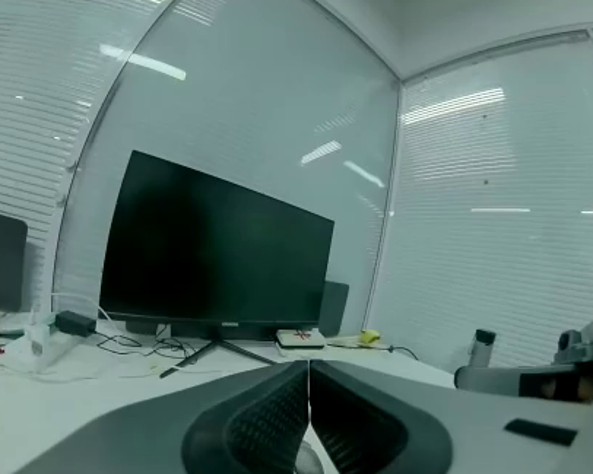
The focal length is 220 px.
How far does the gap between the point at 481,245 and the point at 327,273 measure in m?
0.657

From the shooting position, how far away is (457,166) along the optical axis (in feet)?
2.883

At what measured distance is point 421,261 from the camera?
0.933 metres

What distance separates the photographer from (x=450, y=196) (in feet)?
2.904

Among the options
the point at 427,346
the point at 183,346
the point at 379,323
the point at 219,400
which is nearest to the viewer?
the point at 219,400

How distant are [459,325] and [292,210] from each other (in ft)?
2.612

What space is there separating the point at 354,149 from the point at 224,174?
2.133ft

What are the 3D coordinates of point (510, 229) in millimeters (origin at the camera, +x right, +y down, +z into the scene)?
(822, -47, 645)

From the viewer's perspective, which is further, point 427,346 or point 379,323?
point 379,323

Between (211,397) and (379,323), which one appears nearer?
(211,397)

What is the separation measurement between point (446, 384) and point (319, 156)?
0.993m

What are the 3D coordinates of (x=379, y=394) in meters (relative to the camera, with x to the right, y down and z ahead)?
(0.027, 0.052, 0.059)

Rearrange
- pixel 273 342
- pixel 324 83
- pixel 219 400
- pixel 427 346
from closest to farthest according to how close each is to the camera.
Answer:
pixel 219 400 < pixel 273 342 < pixel 427 346 < pixel 324 83

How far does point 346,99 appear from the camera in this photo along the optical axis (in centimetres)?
100.5

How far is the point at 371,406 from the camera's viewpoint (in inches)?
2.17

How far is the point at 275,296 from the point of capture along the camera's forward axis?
2.016ft

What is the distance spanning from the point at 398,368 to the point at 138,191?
3.095 ft

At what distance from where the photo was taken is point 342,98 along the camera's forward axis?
986 mm

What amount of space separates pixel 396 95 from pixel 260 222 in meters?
1.360

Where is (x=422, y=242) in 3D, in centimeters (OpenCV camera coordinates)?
(59.4, 2.0, 95.0)

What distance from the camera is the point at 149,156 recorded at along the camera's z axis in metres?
0.434

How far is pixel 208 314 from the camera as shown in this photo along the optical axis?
50.2 centimetres
